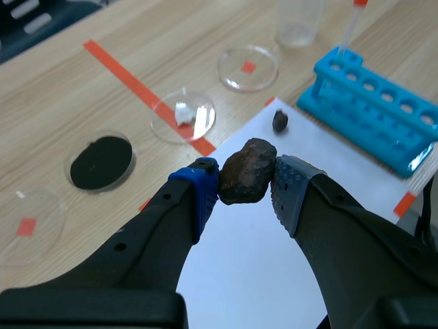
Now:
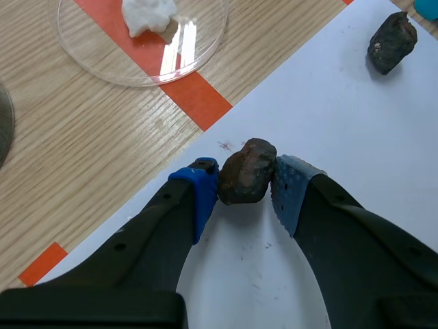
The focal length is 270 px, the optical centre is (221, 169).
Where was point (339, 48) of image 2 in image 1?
[262, 124]
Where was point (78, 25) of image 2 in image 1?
[158, 122]
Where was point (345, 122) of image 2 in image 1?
hidden
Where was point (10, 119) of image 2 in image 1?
[134, 156]
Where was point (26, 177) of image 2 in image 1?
[139, 176]
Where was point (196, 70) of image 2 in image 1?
[202, 136]
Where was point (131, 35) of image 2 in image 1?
[178, 125]
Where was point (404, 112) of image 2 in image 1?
[289, 148]
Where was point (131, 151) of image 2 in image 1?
[177, 166]
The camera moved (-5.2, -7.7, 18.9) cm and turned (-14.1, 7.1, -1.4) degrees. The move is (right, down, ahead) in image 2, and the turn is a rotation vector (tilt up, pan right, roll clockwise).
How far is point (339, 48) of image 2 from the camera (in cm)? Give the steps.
In image 1: (262, 124)
Lens distortion: small
Corrected for the turn = (262, 124) rotated by (14.1, -7.1, 1.4) degrees = (232, 53)
Parallax in x = 232 - 339 = -107 px
Pixels from centre = 232 - 221 = 11 px
Depth = (focal length * move right - pixels from centre * move ahead) / parallax = (270 * (-5.2) - 11 * 18.9) / (-107) = (-1404 - 207.9) / (-107) = -1611.9 / (-107) = 15.1 cm
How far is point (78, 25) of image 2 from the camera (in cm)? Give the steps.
In image 1: (158, 122)
Lens distortion: small
Corrected for the turn = (158, 122) rotated by (14.1, -7.1, 1.4) degrees = (117, 43)
Parallax in x = 117 - 78 = 39 px
Pixels from centre = 117 - 221 = -104 px
Depth = (focal length * move right - pixels from centre * move ahead) / parallax = (270 * (-5.2) - (-104) * 18.9) / 39 = (-1404 - (-1965.6)) / 39 = 561.6 / 39 = 14.4 cm
